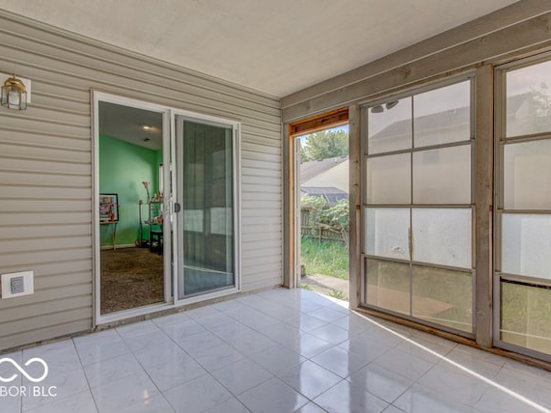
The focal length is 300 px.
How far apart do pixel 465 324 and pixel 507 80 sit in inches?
78.3

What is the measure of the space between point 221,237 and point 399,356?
2231 mm

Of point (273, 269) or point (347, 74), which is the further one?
point (273, 269)

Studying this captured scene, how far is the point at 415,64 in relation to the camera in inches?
109

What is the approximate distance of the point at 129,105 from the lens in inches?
115

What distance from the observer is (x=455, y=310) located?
2.56 meters

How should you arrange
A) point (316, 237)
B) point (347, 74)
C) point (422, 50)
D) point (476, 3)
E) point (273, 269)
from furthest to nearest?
1. point (316, 237)
2. point (273, 269)
3. point (347, 74)
4. point (422, 50)
5. point (476, 3)

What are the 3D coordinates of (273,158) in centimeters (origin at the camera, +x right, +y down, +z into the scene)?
(-3, -66, 412)

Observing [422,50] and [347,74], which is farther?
[347,74]

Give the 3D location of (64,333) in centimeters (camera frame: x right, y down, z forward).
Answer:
(-179, 107, 250)

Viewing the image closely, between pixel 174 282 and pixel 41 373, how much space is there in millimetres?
1320

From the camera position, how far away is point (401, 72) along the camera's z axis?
2.85 metres

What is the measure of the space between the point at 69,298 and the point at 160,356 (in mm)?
992

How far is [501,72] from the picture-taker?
232 centimetres

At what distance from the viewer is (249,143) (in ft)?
12.6

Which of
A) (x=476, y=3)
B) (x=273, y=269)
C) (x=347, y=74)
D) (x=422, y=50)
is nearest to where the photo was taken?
(x=476, y=3)

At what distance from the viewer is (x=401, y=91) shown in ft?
9.43

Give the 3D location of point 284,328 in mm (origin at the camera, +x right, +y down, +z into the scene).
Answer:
(81, 1134, 2756)

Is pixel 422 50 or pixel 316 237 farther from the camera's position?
pixel 316 237

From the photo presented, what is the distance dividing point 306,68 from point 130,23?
171cm

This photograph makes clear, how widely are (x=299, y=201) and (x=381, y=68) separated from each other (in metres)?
1.95

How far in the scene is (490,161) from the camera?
7.65 feet

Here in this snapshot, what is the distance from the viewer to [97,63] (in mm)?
2671
